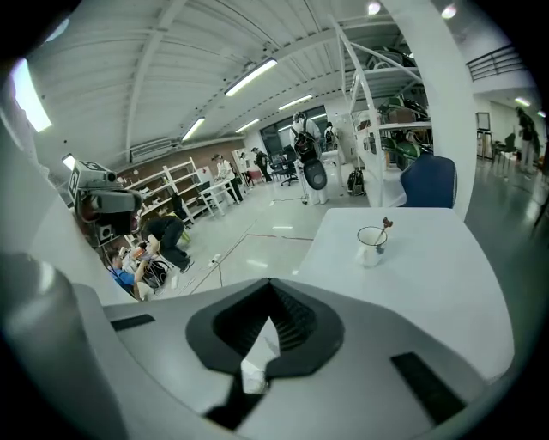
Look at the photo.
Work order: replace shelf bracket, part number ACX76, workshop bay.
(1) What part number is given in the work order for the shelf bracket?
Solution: Part number ACX76
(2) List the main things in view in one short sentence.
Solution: There is a white table, a cup, a blue chair, white shelves, ceiling lights, several people and part of a gripper.
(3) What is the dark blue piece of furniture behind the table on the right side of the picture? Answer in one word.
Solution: Chair
(4) What is the depth value of the cup located at (371,246)?
Solution: 268 mm
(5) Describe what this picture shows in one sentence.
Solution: A wide-angle view from a robot's gripper shows a large white workshop with people, shelves and robotic equipment, and a white table on the right.
